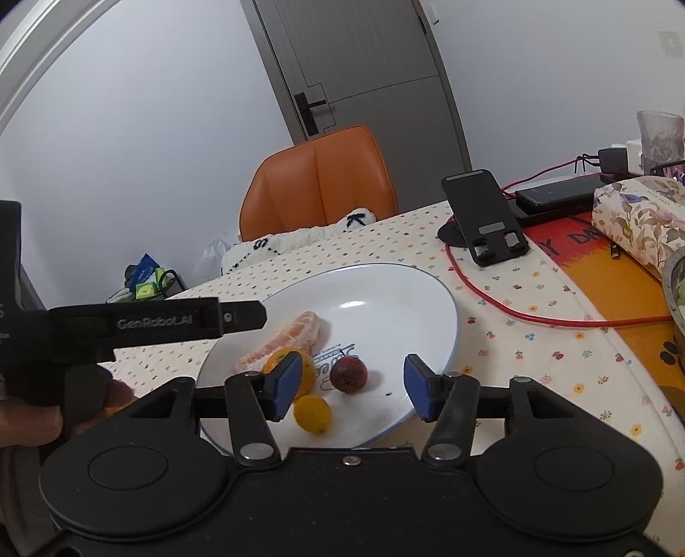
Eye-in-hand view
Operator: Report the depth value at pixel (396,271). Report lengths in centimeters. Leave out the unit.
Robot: 27.5
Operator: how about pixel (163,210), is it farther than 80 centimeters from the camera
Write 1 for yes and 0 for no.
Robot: 1
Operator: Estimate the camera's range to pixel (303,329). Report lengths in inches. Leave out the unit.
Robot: 10.4
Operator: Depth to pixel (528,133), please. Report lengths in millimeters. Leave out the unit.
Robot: 935
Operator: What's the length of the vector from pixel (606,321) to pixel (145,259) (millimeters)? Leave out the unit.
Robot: 2151
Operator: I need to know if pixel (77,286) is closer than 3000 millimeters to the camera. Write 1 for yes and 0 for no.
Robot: 1
